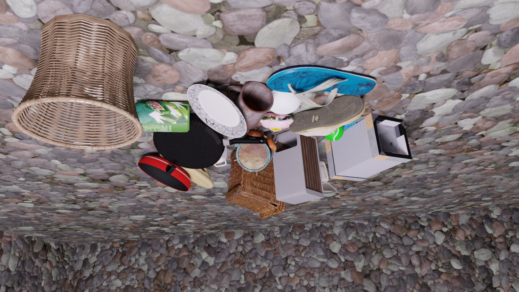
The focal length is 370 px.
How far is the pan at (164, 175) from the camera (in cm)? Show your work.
Opposite edges: (141, 158), (190, 185)
Real size across the view ≈ 20.1 cm
Size in the image = √((190 - 141)² + (185 - 158)²) = 56 px
Depth = focal length × real size / size in the image = 370 × 20.1 / 56 = 132.8 cm
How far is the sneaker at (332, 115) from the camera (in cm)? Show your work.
Opposite edges: (290, 130), (364, 102)
Real size across the view ≈ 23.3 cm
Size in the image = √((364 - 290)² + (130 - 102)²) = 79 px
Depth = focal length × real size / size in the image = 370 × 23.3 / 79 = 109.1 cm
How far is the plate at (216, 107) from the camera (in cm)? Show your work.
Opposite edges: (188, 88), (245, 133)
Real size across the view ≈ 19.5 cm
Size in the image = √((245 - 188)² + (133 - 88)²) = 73 px
Depth = focal length × real size / size in the image = 370 × 19.5 / 73 = 98.8 cm
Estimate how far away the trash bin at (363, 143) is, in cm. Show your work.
Opposite edges: (327, 164), (406, 131)
Real size across the view ≈ 29.2 cm
Size in the image = √((406 - 327)² + (164 - 131)²) = 86 px
Depth = focal length × real size / size in the image = 370 × 29.2 / 86 = 125.6 cm
